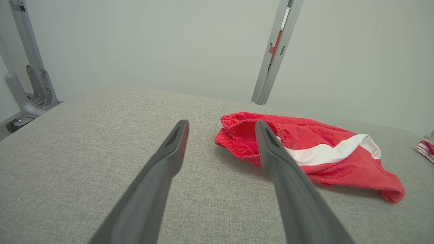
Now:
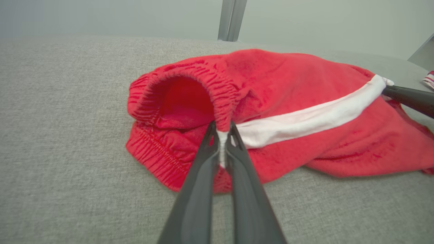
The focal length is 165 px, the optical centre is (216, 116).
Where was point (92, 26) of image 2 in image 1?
[166, 83]
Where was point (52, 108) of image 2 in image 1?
[171, 127]
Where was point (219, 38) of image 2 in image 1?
[251, 101]
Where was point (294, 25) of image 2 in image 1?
[313, 98]
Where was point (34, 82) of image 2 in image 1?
[159, 114]
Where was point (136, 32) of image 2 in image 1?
[194, 90]
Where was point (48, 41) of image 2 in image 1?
[159, 93]
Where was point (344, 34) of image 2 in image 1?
[358, 107]
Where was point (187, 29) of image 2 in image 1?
[229, 93]
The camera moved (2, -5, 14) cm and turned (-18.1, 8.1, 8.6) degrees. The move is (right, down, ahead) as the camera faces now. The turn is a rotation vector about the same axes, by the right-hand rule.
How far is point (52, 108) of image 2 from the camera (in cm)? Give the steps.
Match in image 1: (171, 127)
Lens distortion: too large to triangulate
Depth by eye ≈ 14.1 cm
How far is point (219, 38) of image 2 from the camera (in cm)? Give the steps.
Match in image 1: (251, 101)
Lens distortion: small
With the camera's turn undone = (251, 101) rotated by (18.1, -8.1, -8.6) degrees = (222, 42)
Parallax in y = 42 − 38 = 4 px, too small to triangulate
Depth by eye ≈ 57.7 cm
